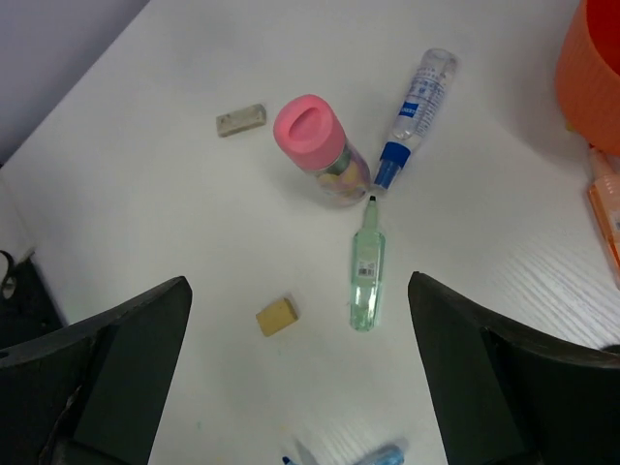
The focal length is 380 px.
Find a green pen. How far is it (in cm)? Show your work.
Position in the image: (369, 241)
Endpoints: (362, 331), (373, 195)
Size in the image = sqrt((373 - 362)^2 + (331 - 195)^2) = 136 px
Physical size ≈ 11.7 cm
Depth = focal length * physical size / size in the image = 380 * 11.7 / 136 = 32.7 cm
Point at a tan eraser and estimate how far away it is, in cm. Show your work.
Position in the image: (278, 315)
Endpoints: (260, 325), (293, 308)
Size in the image = sqrt((293 - 260)^2 + (325 - 308)^2) = 37 px
Physical size ≈ 3.4 cm
Depth = focal length * physical size / size in the image = 380 * 3.4 / 37 = 34.9 cm
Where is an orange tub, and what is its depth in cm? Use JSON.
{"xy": [588, 65], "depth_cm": 24.0}
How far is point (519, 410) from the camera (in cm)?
7.1
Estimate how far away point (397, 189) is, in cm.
33.8
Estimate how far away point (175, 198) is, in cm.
41.9
